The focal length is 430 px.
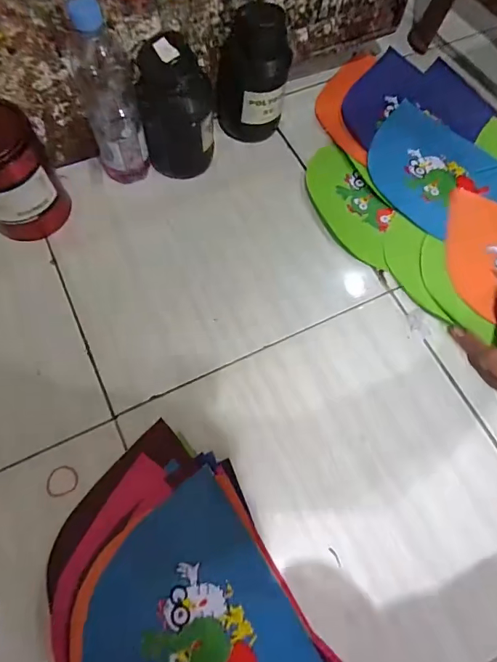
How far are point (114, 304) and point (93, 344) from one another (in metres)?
0.06

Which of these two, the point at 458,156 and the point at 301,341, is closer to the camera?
the point at 301,341

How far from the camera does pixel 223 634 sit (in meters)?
0.43

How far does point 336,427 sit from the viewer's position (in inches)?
20.51

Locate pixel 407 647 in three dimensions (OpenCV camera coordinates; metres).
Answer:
(0.165, 0.328, 0.450)

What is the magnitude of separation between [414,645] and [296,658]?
0.428ft

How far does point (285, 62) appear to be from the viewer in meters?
0.59

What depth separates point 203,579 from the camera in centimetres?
45.0

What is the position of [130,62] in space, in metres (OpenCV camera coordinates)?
(-0.151, -0.342, 0.538)

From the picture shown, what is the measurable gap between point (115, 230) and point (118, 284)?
8.6 centimetres

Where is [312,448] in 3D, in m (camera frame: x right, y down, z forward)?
(0.075, 0.139, 0.511)

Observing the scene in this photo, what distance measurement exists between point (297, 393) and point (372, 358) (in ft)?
0.36

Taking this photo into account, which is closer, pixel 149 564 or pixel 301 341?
pixel 149 564

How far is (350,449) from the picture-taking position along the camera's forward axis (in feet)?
1.68

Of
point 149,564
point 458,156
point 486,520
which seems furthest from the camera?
point 458,156

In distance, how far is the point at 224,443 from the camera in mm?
501

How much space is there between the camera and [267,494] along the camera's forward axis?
48.3cm

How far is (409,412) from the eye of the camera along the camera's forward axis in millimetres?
534

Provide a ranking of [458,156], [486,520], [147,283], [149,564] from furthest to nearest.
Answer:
[458,156] > [147,283] > [486,520] > [149,564]

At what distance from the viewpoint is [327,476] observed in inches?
19.61

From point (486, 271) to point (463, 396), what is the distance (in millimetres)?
194

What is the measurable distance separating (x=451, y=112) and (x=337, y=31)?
0.24 metres

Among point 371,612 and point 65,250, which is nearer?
point 371,612
